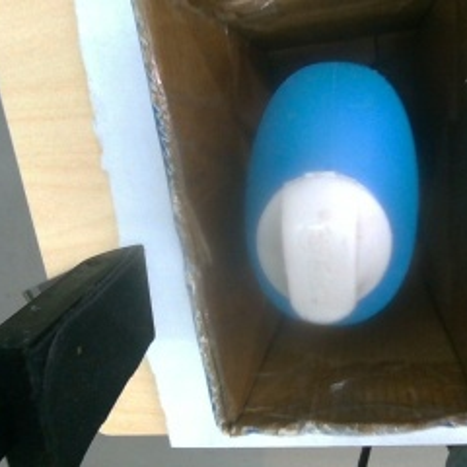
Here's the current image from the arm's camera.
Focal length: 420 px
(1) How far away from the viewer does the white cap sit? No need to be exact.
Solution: Approx. 9 cm.
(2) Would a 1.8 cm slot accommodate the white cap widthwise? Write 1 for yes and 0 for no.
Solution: 0
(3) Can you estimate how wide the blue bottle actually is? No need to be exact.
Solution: Approx. 5 cm.
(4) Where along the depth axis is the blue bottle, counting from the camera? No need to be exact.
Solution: Approx. 11 cm.
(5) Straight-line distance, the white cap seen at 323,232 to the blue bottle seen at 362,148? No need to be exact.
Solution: Approx. 3 cm.
